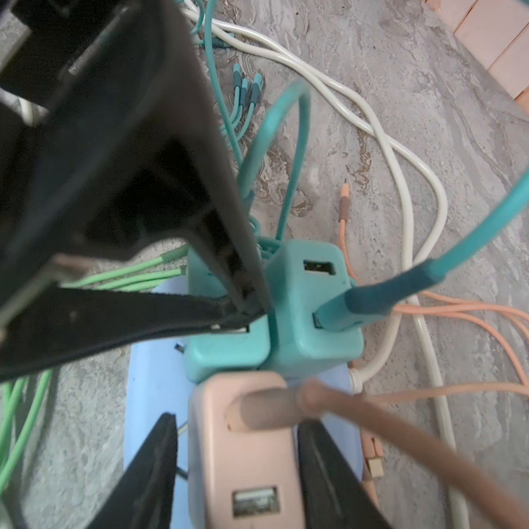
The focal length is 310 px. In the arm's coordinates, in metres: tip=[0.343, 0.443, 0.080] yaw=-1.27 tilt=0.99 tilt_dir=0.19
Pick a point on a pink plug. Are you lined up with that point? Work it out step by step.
Pink plug: at (240, 455)
Where the gripper would land, going straight down: (230, 428)
Gap right in the image ≈ 0.000 m
Gap up in the image ≈ -0.006 m
Image right, in the arm's axes = (cos(yaw), sin(yaw)) = (cos(-1.27), sin(-1.27)) = (0.296, -0.955)
Image up, in the arm's axes = (-sin(yaw), cos(yaw)) = (0.955, 0.296)
Move = gap right * image right + gap up * image up = 0.000 * (0.296, -0.955) + (-0.006) * (0.955, 0.296) = (-0.006, -0.002) m
Target = tip + move = (0.343, 0.443) + (-0.006, -0.002) = (0.337, 0.441) m
Length of the move = sqrt((-0.006)^2 + (-0.002)^2) = 0.006 m
Lined up (within 0.02 m)? 0.006 < 0.02, so yes
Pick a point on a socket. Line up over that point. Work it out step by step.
Socket: at (150, 368)
Where the gripper would land, going straight down: (230, 428)
Gap right in the image ≈ -0.028 m
Gap up in the image ≈ 0.021 m
Image right, in the arm's axes = (cos(yaw), sin(yaw)) = (cos(-1.27), sin(-1.27)) = (0.296, -0.955)
Image up, in the arm's axes = (-sin(yaw), cos(yaw)) = (0.955, 0.296)
Move = gap right * image right + gap up * image up = -0.028 * (0.296, -0.955) + 0.021 * (0.955, 0.296) = (0.012, 0.033) m
Target = tip + move = (0.343, 0.443) + (0.012, 0.033) = (0.355, 0.476) m
Length of the move = sqrt(0.012^2 + 0.033^2) = 0.035 m
Lined up before the move (within 0.02 m)? 0.035 >= 0.02, so no
